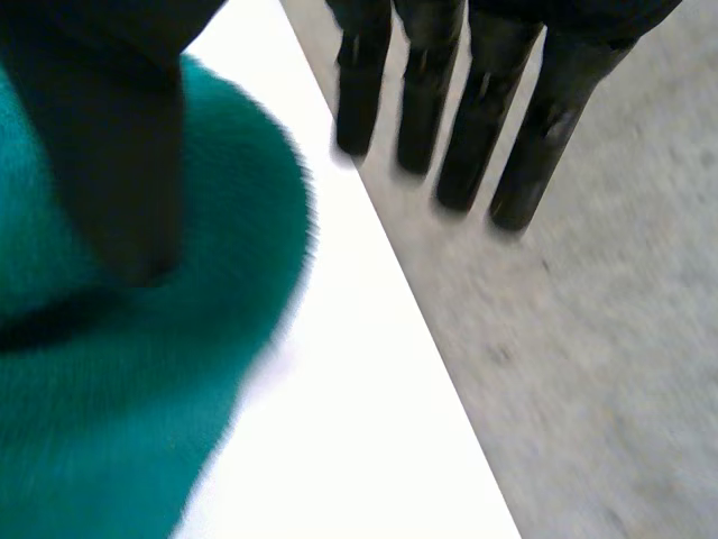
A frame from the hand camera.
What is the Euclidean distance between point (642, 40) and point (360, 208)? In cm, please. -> 36.9
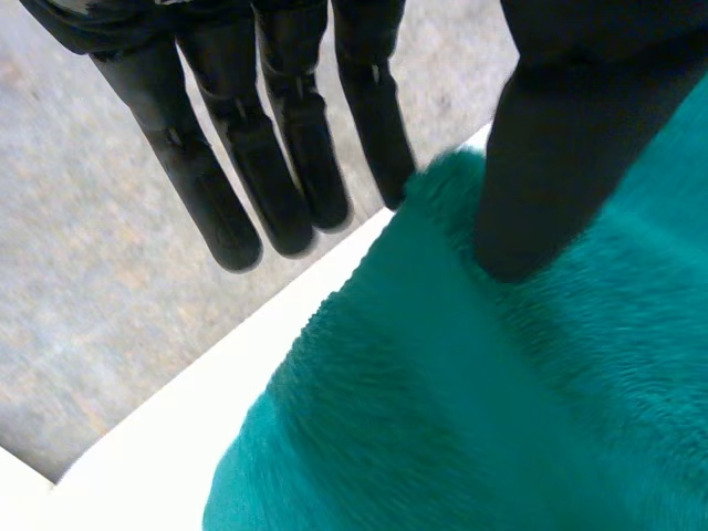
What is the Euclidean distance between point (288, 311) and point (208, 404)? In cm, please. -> 14.8
